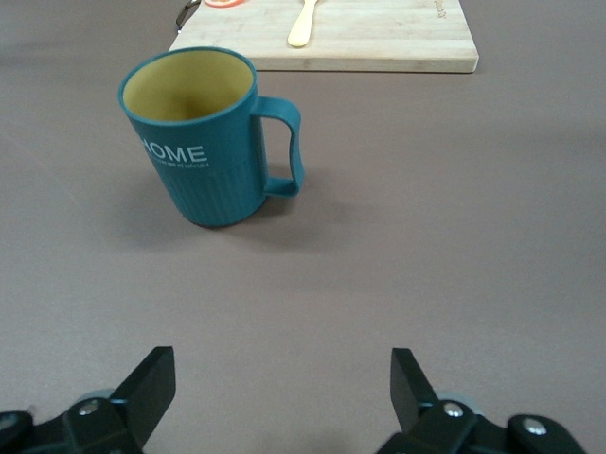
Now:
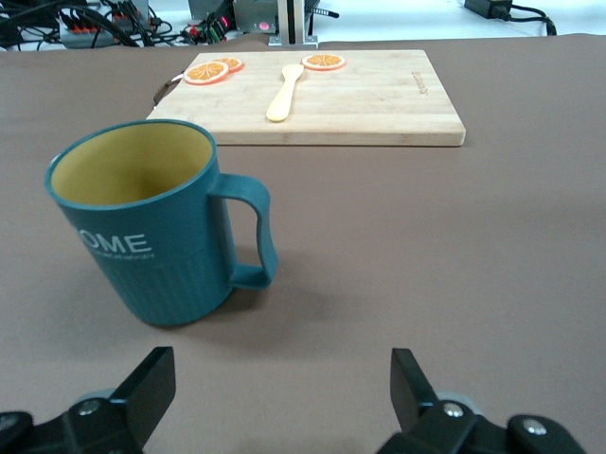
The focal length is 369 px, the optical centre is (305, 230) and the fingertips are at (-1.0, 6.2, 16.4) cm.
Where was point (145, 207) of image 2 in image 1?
[202, 124]
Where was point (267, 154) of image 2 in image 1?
[289, 80]
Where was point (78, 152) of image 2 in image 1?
[141, 75]
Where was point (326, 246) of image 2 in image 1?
[344, 164]
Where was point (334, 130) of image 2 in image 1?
[353, 56]
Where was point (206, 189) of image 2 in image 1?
[250, 109]
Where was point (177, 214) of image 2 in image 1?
[227, 130]
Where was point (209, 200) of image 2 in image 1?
[252, 119]
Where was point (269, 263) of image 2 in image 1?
[298, 175]
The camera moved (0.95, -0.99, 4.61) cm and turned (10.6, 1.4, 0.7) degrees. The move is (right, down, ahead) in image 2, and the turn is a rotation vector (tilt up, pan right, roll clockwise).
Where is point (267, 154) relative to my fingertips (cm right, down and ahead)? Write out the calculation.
Same point in image 1: (289, 80)
Lens distortion: small
Without the rotation = (289, 80) rotated by (-10.6, -1.4, -0.7) degrees = (280, 155)
Disparity in x = 280 - 267 = 13 px
Pixels from centre = 280 - 305 = -25 px
Depth = (focal length · move right - pixels from centre · move ahead) / disparity = (369 · 0.95 - (-25) · 4.61) / 13 = (350.55 - (-115.25)) / 13 = 465.8 / 13 = 35.8 cm
Right of the camera = (x - centre x) · depth / focal length = (267 - 305) · 35.8 / 369 = -3.7 cm
Down from the camera = (y - centre y) · depth / focal length = (154 - 230) · 35.8 / 369 = -7.4 cm
From the fingertips = (right, down, depth) - fingertips = (-3.7, -7.4, 35.8) - (-1.0, 6.2, 16.4) = (-2.7, -13.6, 19.4) cm
Between the fingers? no
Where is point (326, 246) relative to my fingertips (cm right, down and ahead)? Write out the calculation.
Same point in image 1: (344, 164)
Lens distortion: small, but the parallax is too slight for a reliable depth
Estimated depth ≈ 26.8 cm
Right of the camera = (x - centre x) · depth / focal length = (326 - 305) · 26.8 / 369 = 1.5 cm
Down from the camera = (y - centre y) · depth / focal length = (246 - 230) · 26.8 / 369 = 1.2 cm
From the fingertips = (right, down, depth) - fingertips = (1.5, 1.2, 26.8) - (-1.0, 6.2, 16.4) = (2.5, -5.0, 10.4) cm
Between the fingers? no
